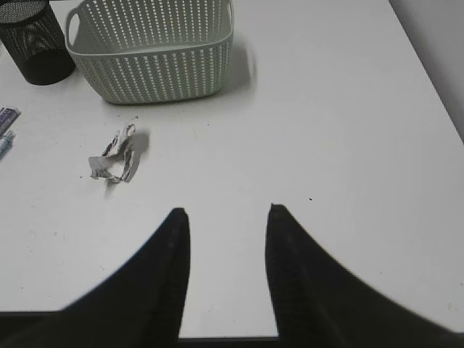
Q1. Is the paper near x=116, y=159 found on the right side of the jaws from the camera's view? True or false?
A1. False

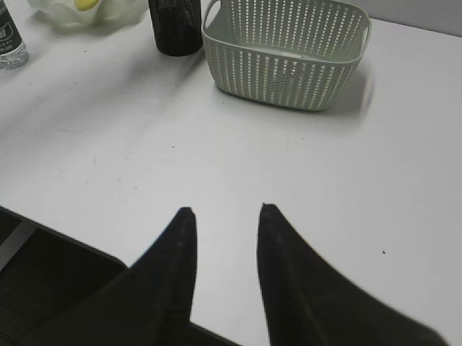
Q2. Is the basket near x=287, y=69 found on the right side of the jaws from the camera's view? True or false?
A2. True

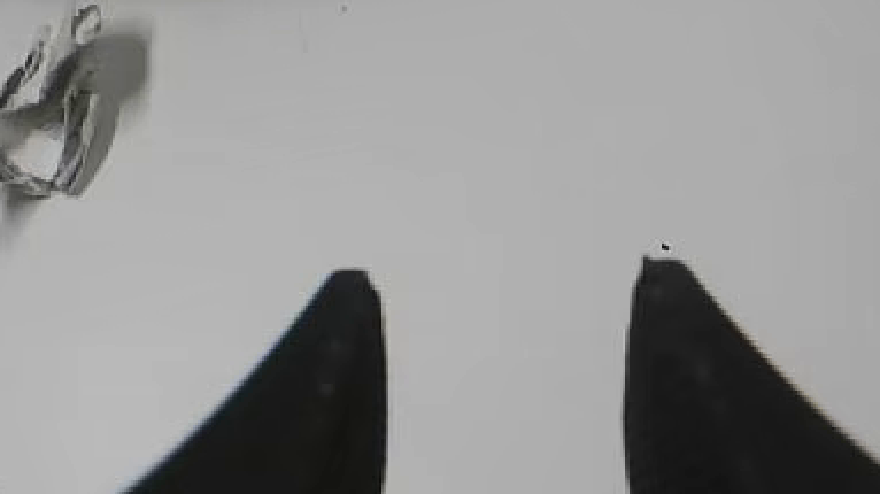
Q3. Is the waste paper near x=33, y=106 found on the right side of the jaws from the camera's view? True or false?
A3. False

